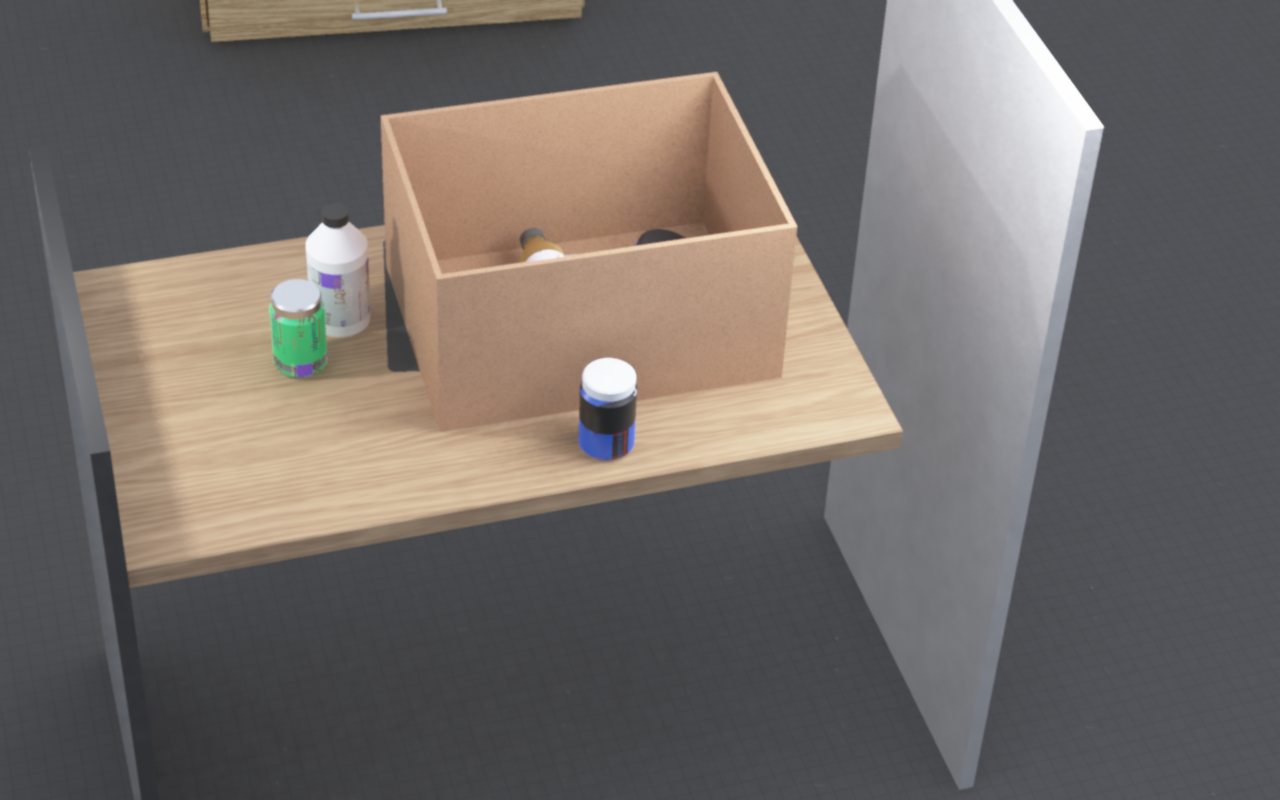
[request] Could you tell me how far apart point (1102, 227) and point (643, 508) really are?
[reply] 1.04 meters
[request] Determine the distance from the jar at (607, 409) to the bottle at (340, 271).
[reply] ~0.36 meters
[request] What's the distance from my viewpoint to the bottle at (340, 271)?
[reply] It's roughly 2.86 meters from the lens.
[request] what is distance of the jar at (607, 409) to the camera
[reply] Somewhere near 2.73 meters.
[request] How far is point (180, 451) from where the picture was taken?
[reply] Around 2.77 meters.
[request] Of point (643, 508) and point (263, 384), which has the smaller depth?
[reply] Point (263, 384) is the nearer one.
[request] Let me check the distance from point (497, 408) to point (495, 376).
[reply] I'd say 0.05 meters.
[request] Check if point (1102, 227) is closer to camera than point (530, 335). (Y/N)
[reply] N
